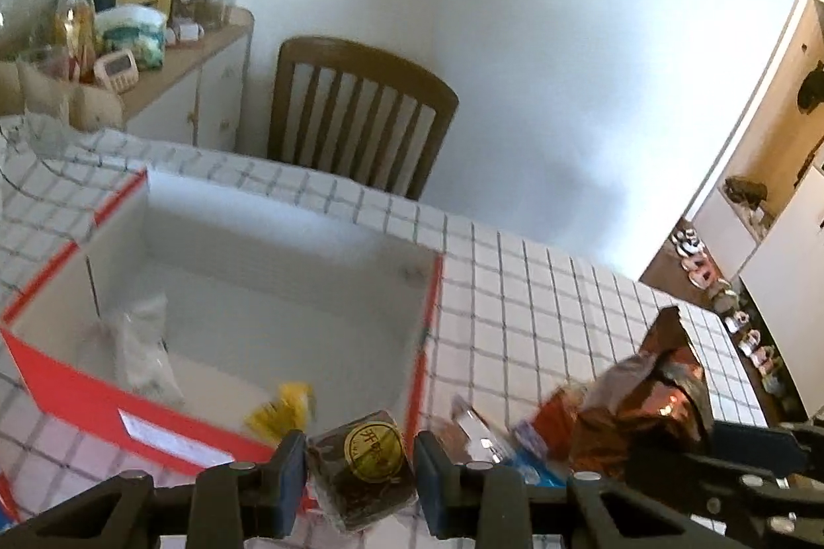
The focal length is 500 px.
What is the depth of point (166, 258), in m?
0.46
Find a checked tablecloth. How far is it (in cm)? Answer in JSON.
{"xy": [531, 294], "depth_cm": 56.9}
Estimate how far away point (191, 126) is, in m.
0.88
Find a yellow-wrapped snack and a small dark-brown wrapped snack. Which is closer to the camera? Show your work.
Yellow-wrapped snack: pixel (286, 409), depth ≈ 35.1 cm
Small dark-brown wrapped snack: pixel (362, 469), depth ≈ 13.2 cm
Comparison: 13.2 < 35.1
Closer: small dark-brown wrapped snack
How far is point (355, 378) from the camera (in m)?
0.43
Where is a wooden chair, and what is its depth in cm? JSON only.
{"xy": [359, 108], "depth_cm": 112.1}
